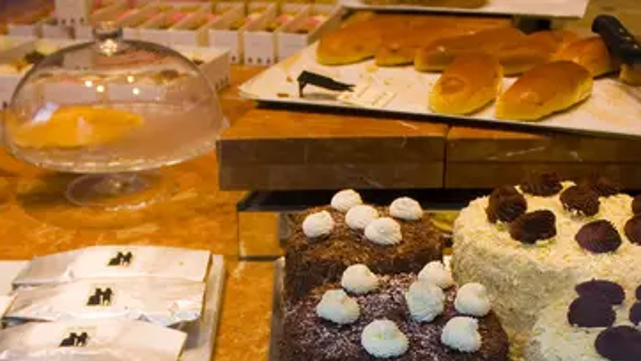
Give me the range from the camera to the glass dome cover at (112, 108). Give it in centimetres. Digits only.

163.2

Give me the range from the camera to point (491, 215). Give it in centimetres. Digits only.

132.6

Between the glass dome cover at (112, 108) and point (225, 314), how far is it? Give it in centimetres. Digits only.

35.0

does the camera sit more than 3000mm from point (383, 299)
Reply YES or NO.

NO.

